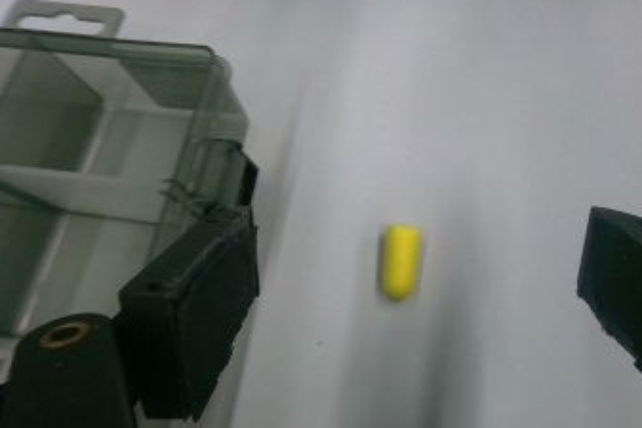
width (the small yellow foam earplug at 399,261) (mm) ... 11
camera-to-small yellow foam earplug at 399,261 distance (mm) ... 137
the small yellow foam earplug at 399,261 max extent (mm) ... 25
